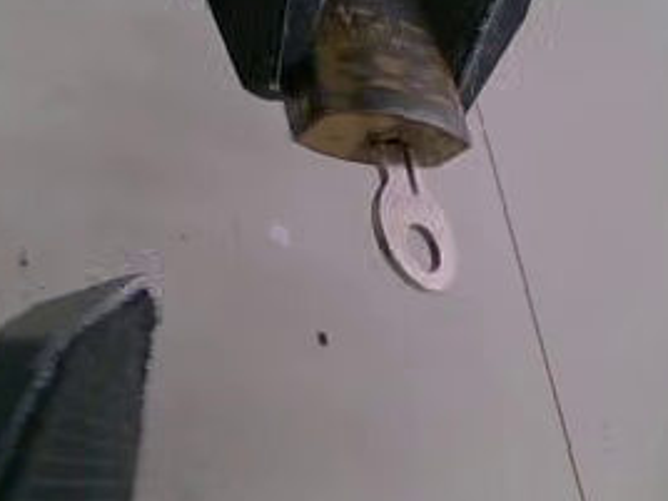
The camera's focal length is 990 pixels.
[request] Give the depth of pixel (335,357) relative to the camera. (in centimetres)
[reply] 23.2
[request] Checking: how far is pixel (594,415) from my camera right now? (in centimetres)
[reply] 29.8
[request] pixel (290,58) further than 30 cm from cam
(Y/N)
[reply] N
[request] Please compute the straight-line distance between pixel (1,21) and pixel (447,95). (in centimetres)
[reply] 12.5
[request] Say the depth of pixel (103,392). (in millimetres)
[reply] 83
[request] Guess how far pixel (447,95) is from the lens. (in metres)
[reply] 0.110
